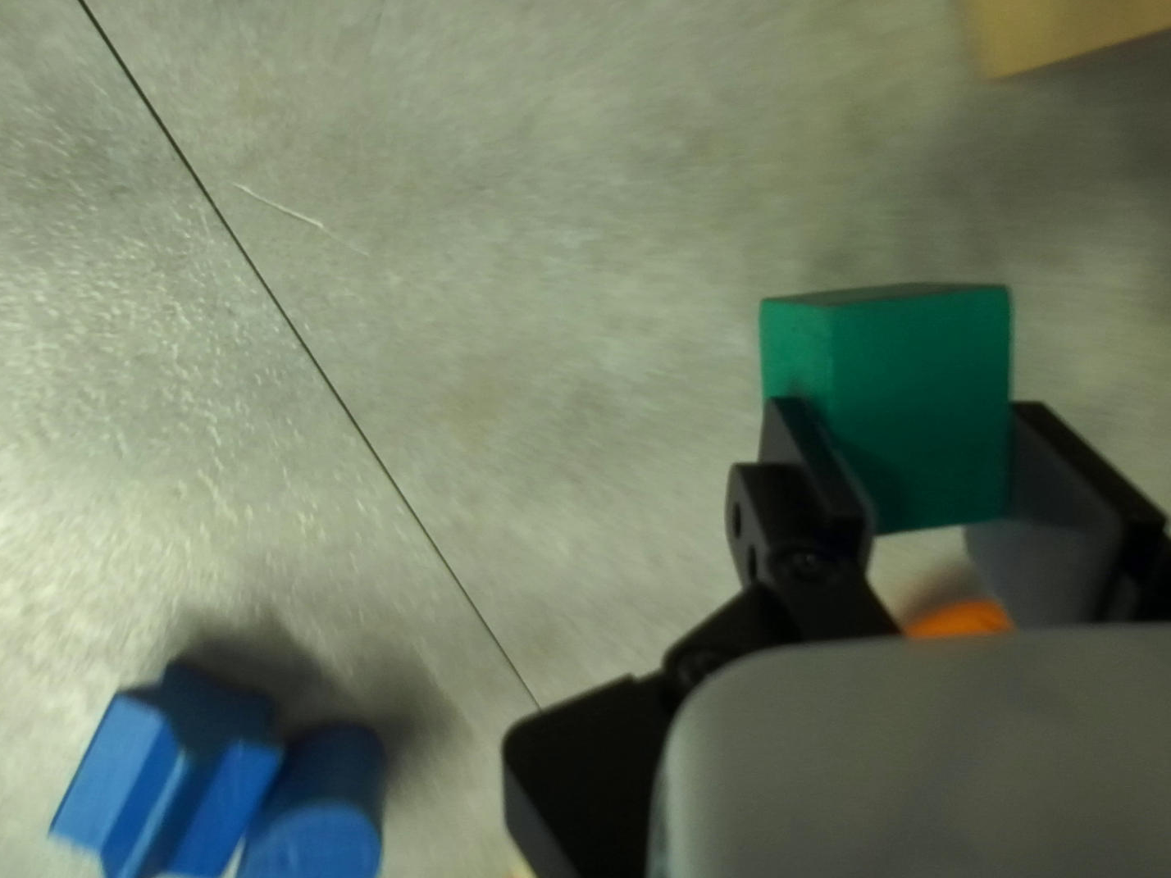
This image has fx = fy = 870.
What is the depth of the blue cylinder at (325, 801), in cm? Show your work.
Real size ≈ 2.8 cm
Opposite edges: (265, 799), (382, 804)
Size in the image = √((382 − 265)² + (804 − 799)²) = 117 px
Distance from the camera = focal length × real size / size in the image = 870 × 2.8 / 117 = 20.8 cm
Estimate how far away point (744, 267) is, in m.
0.228
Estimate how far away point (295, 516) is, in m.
0.224
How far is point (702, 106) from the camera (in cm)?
21.7
